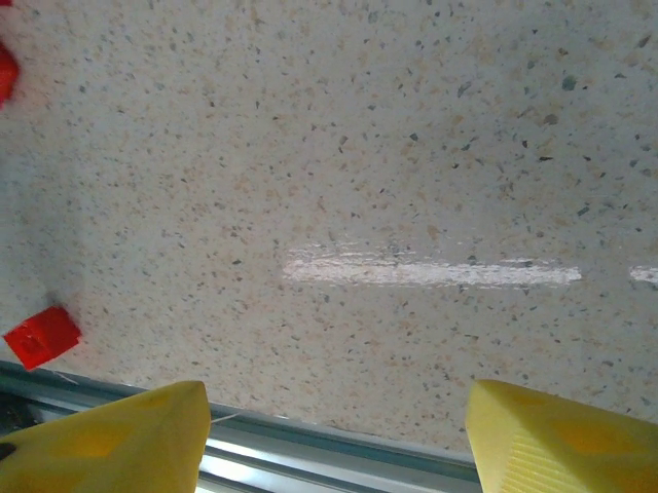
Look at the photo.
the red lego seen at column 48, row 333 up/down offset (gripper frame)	10 centimeters down
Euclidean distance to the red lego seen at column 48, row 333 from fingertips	26 centimeters
